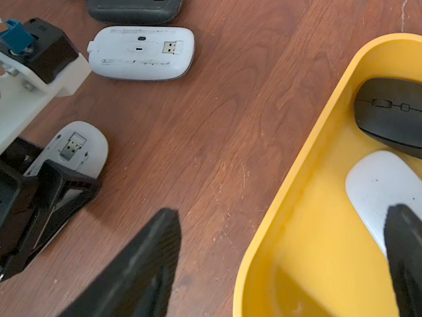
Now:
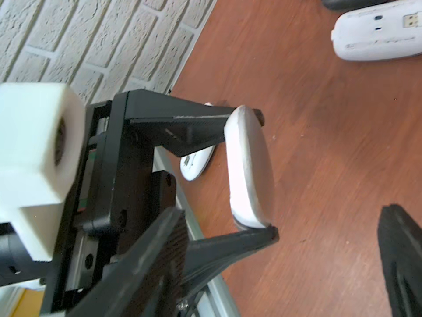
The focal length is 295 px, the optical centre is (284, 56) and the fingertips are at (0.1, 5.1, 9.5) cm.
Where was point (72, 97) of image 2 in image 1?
out of view
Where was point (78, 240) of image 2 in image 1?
out of view
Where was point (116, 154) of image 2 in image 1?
out of view
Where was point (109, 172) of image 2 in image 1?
out of view
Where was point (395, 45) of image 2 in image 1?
[152, 68]
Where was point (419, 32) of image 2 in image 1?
[174, 59]
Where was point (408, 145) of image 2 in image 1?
[145, 165]
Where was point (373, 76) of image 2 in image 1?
[127, 95]
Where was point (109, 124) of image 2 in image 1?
out of view
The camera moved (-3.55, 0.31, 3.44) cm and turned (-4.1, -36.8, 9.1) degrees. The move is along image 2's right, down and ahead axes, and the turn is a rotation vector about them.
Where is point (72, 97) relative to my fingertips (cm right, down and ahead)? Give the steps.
Same point in image 1: out of view, so can't triangulate
Depth ≈ 11.5 cm
Right of the camera = (x - centre x) · depth / focal length = (72 - 284) · 11.5 / 295 = -8.3 cm
Down from the camera = (y - centre y) · depth / focal length = (97 - 56) · 11.5 / 295 = 1.6 cm
From the fingertips = (right, down, depth) - fingertips = (-8.3, 1.6, 11.5) - (0.1, 5.1, 9.5) = (-8.4, -3.5, 2.0) cm
Is that point where the fingertips would close? no
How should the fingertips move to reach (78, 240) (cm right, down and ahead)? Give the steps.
Same point in image 1: out of view, so can't triangulate
Depth ≈ 15.2 cm
Right of the camera ≈ -10.6 cm
Down from the camera ≈ 8.9 cm
From the fingertips = (right, down, depth) - fingertips = (-10.6, 8.9, 15.2) - (0.1, 5.1, 9.5) = (-10.7, 3.8, 5.7) cm
Is that point where the fingertips would close? no
